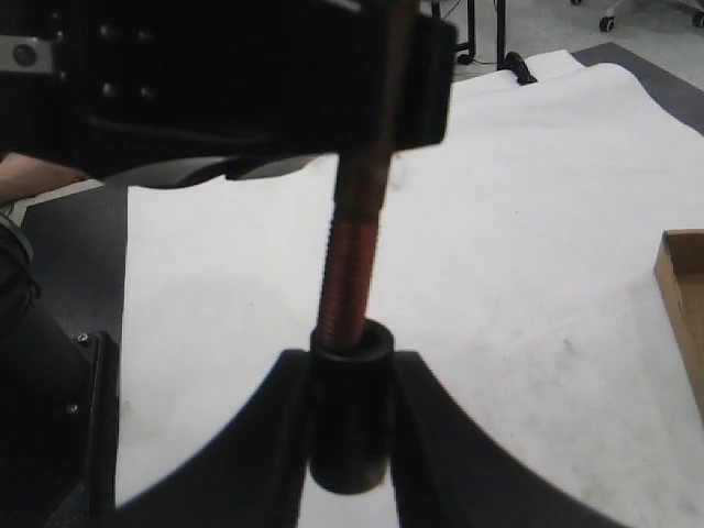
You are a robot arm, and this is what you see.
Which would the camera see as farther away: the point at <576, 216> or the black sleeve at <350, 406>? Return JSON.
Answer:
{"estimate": "point at <576, 216>"}
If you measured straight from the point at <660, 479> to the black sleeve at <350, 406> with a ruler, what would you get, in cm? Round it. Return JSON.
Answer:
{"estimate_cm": 29}
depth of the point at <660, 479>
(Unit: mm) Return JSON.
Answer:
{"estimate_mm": 315}
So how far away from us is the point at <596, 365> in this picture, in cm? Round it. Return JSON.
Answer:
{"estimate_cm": 38}
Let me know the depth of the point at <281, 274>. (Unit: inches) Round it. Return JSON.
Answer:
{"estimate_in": 20}
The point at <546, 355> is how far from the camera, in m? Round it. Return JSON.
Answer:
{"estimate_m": 0.39}
